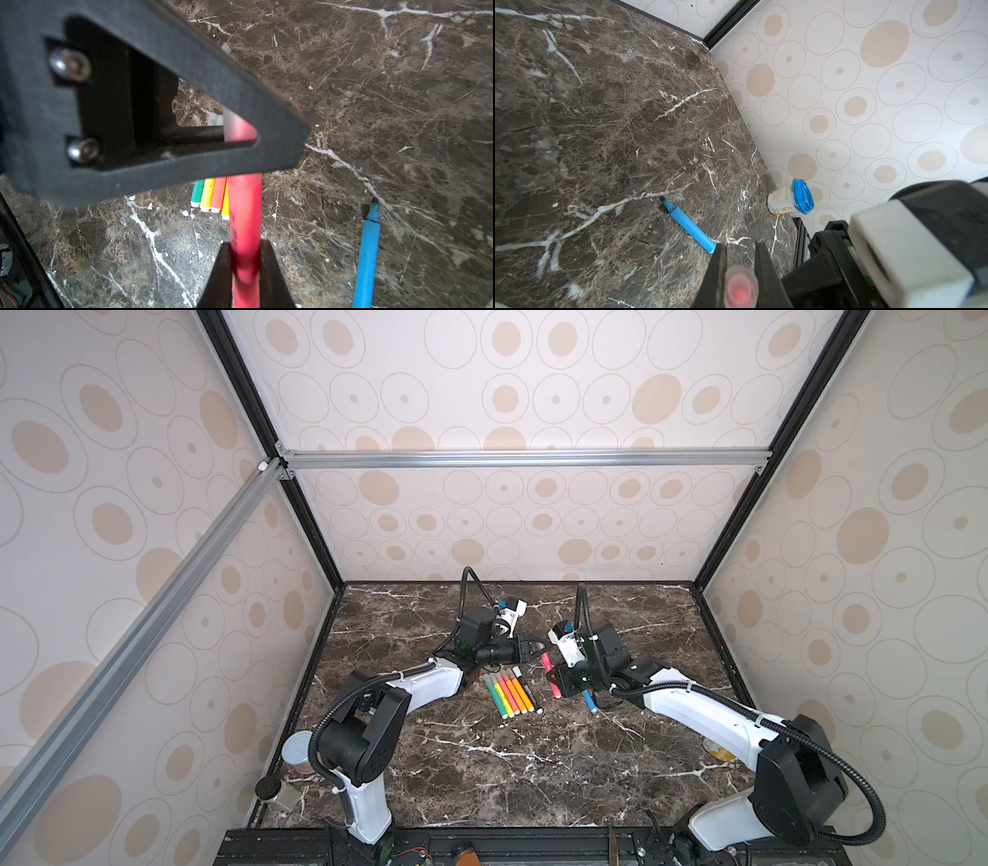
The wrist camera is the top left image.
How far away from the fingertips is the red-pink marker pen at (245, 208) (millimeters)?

31

